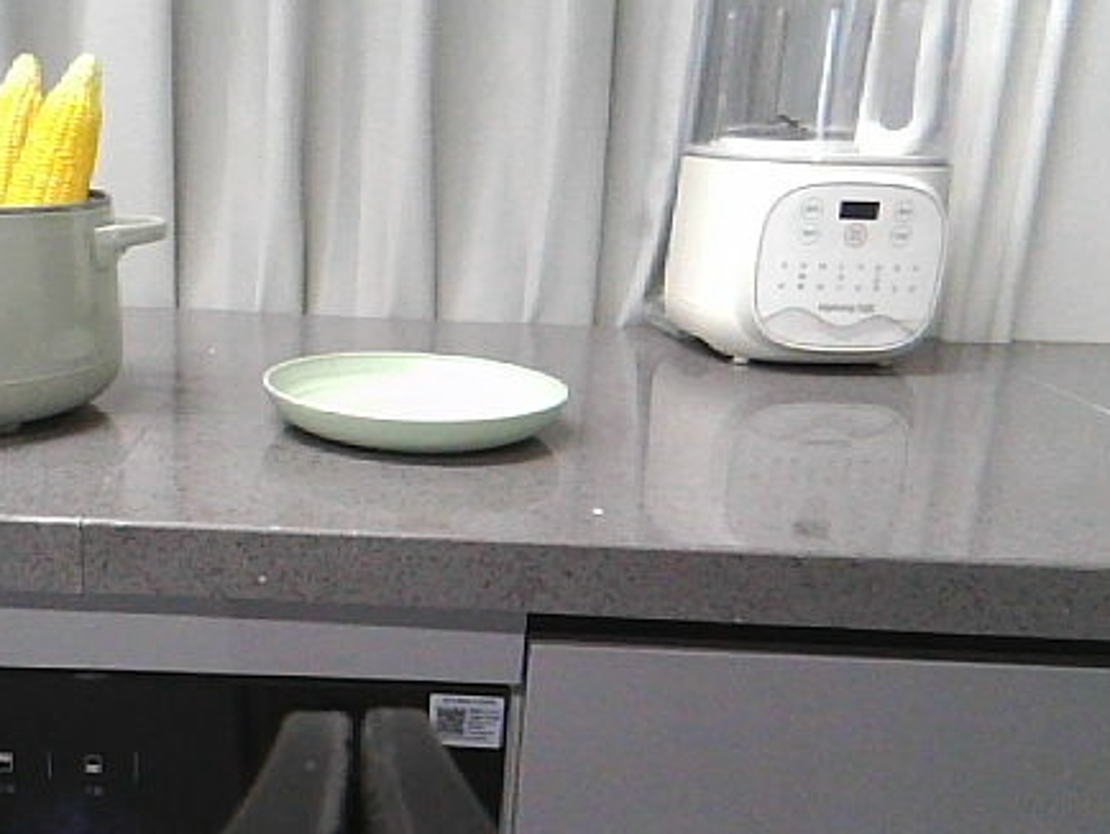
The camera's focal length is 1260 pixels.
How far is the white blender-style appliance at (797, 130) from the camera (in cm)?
105.6
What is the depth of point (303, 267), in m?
1.226
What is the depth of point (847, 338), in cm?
102.0
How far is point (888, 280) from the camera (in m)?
1.006
